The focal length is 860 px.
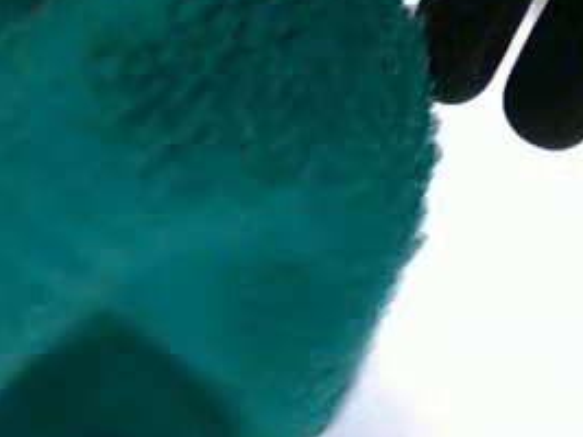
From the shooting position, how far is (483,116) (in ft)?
1.698

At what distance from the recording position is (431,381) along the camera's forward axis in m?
0.380

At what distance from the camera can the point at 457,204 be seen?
0.465m

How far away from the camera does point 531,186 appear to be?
1.682 feet
